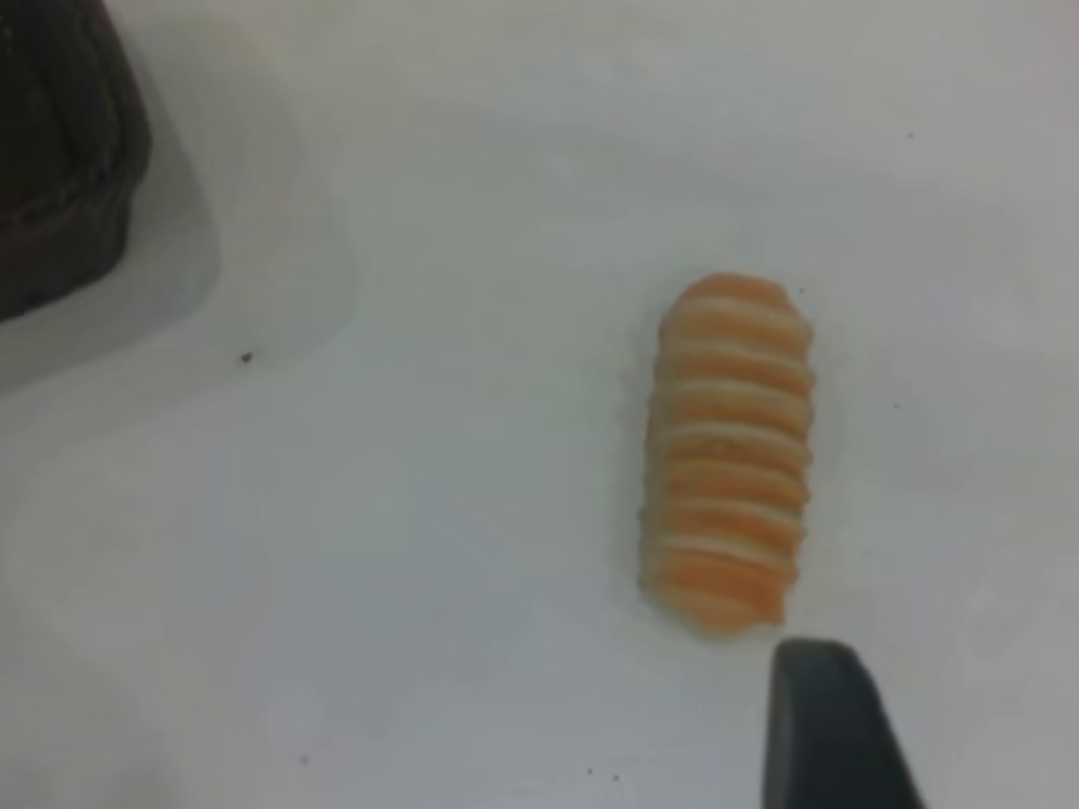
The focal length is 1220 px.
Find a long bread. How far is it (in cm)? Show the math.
Pixel: (725, 449)
Edge pixels: (644, 451), (811, 459)
Apparent size = sqrt((811 - 644)**2 + (459 - 451)**2) = 167 px
Real size ~ 6.5 cm
Distance from the camera = focal length * real size / apparent size = 1220 * 6.5 / 167 = 47.5 cm
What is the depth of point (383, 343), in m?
0.54
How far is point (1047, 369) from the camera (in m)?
0.52
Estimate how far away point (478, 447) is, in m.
0.52
